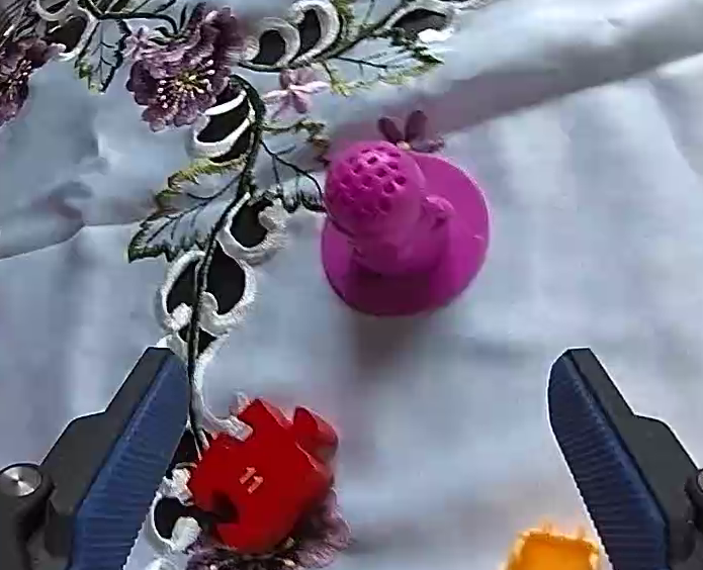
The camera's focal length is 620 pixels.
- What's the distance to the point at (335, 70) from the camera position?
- ~0.236 meters
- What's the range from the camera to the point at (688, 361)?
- ~0.156 meters
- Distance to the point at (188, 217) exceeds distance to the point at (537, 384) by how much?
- ~0.065 meters
